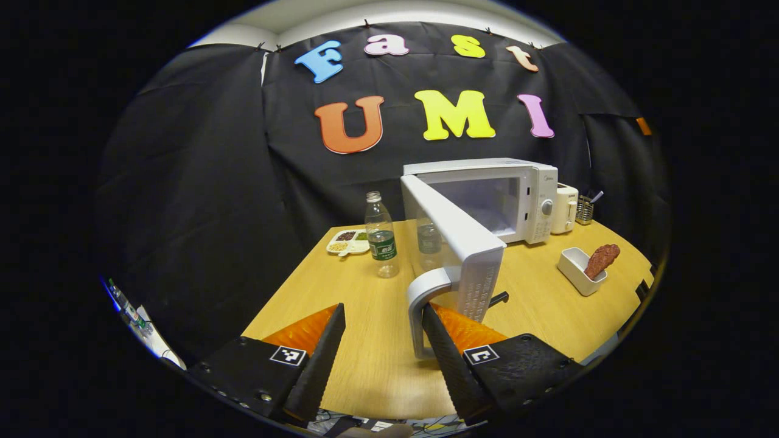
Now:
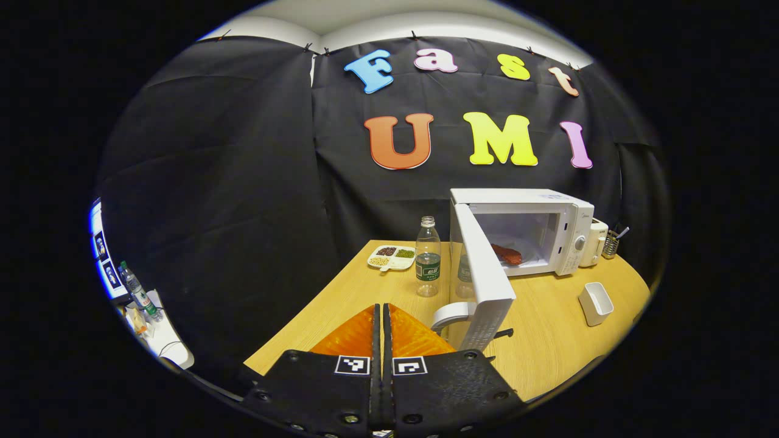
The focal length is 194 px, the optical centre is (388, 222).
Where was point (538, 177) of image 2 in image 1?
[498, 148]
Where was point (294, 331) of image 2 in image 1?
[260, 326]
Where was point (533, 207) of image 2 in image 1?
[489, 172]
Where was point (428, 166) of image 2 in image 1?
[382, 147]
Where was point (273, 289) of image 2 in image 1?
[245, 289]
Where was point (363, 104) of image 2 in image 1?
[313, 94]
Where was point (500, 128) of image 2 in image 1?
[453, 103]
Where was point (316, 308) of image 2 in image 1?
[278, 301]
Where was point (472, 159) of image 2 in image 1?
[426, 135]
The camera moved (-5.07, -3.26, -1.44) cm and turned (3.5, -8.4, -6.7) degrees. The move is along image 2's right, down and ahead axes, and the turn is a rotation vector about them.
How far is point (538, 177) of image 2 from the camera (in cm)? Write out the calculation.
Match in image 1: (498, 148)
Lens distortion: too large to triangulate
Depth by eye ~ 66.8 cm
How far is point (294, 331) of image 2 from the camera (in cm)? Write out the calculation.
Match in image 1: (260, 326)
Lens distortion: too large to triangulate
Depth by eye ~ 32.7 cm
